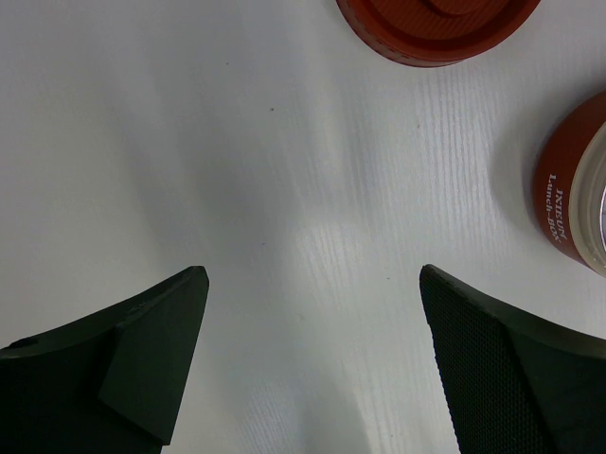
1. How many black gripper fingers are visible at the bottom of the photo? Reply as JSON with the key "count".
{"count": 2}
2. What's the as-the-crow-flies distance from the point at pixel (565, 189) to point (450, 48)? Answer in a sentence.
The distance is about 10.0cm.
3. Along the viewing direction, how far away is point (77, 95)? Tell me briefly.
19.9cm or so.
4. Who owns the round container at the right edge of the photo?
Can't tell from the photo.
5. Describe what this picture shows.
A gripper's dark fingers reach over a pale surface, with a reddish-brown round lid-like object at the top and a reddish-brown round container with white lettering at the right.
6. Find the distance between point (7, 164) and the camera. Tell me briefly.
About 20.7cm.
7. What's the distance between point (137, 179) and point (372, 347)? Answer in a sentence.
It's about 18.9cm.
